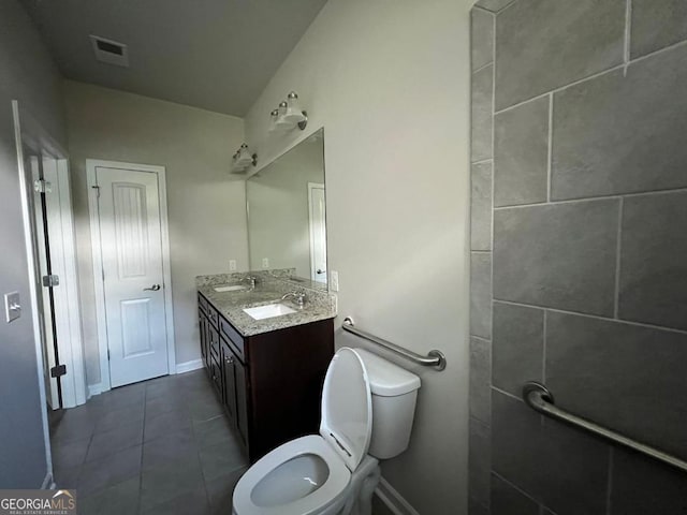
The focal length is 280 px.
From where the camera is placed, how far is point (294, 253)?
2.43 meters

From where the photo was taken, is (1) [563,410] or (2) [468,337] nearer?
(1) [563,410]

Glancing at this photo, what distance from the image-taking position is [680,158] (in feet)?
1.90

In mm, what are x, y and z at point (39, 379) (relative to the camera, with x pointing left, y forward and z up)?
(1605, 1495, -643)

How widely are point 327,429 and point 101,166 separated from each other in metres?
2.91

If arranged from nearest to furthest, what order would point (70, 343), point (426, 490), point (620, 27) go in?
point (620, 27) → point (426, 490) → point (70, 343)

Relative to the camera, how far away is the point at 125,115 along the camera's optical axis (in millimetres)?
2633

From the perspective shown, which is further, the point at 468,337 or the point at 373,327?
the point at 373,327

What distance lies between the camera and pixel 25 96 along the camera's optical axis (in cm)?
157

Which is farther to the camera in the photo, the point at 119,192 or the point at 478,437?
the point at 119,192

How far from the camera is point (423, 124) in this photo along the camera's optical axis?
1.16 metres

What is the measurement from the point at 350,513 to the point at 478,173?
1440mm

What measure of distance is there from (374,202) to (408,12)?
31.4 inches

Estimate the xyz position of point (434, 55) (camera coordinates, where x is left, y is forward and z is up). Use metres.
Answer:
(-0.35, 1.10, 0.78)

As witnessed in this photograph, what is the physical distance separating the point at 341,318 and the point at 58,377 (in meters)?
2.46

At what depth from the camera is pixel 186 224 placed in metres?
2.92

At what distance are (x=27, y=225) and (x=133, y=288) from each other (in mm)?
1412

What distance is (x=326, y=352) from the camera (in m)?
1.80

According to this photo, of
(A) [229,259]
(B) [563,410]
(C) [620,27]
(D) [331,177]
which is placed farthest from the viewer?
(A) [229,259]

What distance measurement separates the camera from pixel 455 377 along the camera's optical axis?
3.62ft

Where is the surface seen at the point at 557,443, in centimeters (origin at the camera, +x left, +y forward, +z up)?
(-60, 79, -52)

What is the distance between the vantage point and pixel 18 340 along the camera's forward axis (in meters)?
1.32

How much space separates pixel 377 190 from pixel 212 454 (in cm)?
195
